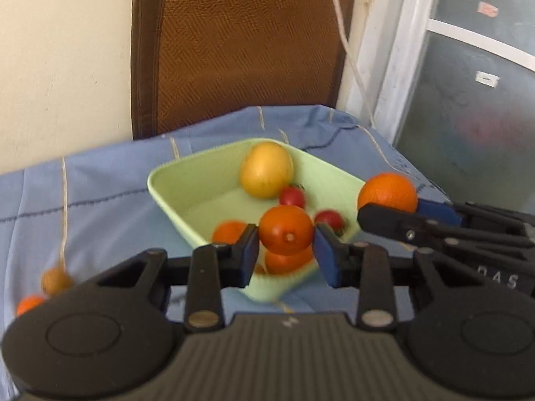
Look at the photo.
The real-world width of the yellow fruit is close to 6.1 cm.
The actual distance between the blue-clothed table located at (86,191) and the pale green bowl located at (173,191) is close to 12.2 cm.
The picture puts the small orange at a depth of 14.0 cm.
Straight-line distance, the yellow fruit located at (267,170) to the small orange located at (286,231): 15.6 cm.
